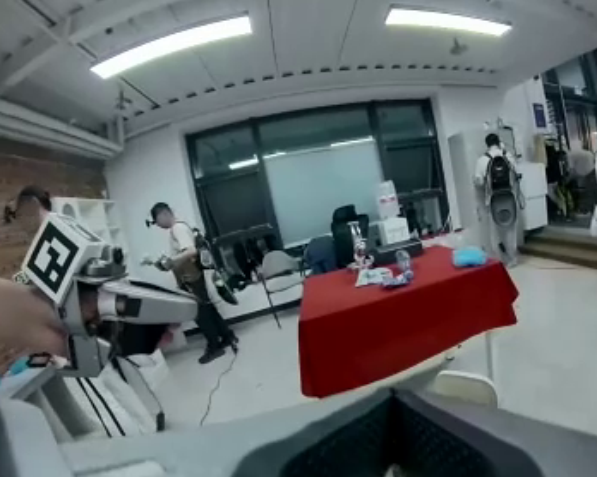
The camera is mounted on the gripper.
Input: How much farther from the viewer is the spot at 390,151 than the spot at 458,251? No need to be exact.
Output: roughly 9 ft
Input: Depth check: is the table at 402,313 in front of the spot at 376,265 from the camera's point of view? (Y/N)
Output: Y
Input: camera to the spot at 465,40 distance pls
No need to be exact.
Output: roughly 8 ft
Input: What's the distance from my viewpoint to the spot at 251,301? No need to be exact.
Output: roughly 11 ft
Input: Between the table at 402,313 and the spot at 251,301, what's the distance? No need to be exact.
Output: roughly 9 ft
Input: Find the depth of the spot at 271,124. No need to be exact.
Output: roughly 12 ft
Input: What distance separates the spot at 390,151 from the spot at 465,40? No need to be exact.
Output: roughly 6 ft
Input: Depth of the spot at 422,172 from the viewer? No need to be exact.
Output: roughly 12 ft
